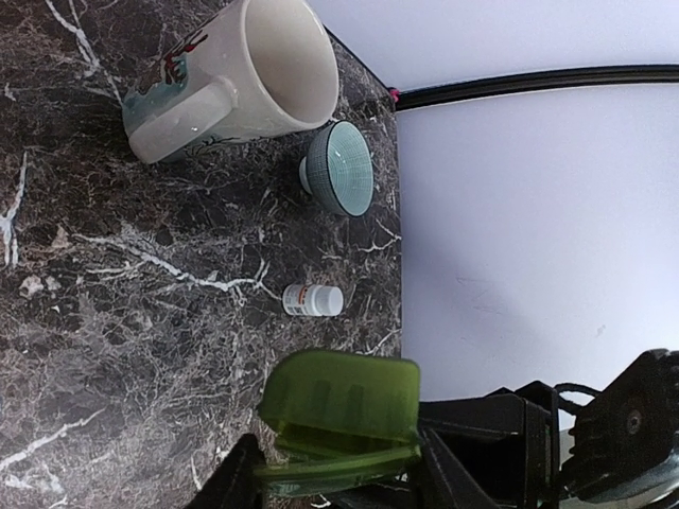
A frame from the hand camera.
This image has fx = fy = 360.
What's the range from the camera to the spot at pixel x=378, y=222? No need to be exact.
Answer: Roughly 24 inches.
does the spot at pixel x=311, y=311 exceed 20 inches in distance from the camera
Reply YES or NO.
Answer: NO.
How far does the camera sit from the spot at pixel x=387, y=279? No need to be exact.
Answer: Roughly 25 inches.
How far does the camera sit from the spot at pixel x=280, y=382? No need to be exact.
Answer: Roughly 3 inches.
